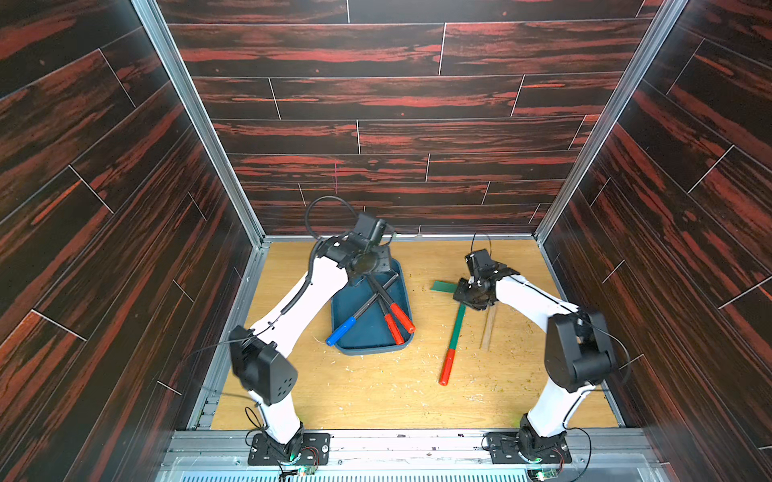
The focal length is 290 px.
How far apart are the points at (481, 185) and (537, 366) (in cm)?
62.9
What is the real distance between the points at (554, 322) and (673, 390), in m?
0.474
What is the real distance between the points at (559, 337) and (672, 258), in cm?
44.3
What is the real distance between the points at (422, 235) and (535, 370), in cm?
65.8
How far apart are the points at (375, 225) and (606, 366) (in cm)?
48.5
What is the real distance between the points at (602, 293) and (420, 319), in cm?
56.3
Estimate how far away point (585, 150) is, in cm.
94.4
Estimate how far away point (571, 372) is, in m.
0.485
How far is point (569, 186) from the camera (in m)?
1.036
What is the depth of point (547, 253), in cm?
123.8
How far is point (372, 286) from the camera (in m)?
1.017
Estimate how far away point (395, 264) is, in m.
1.060
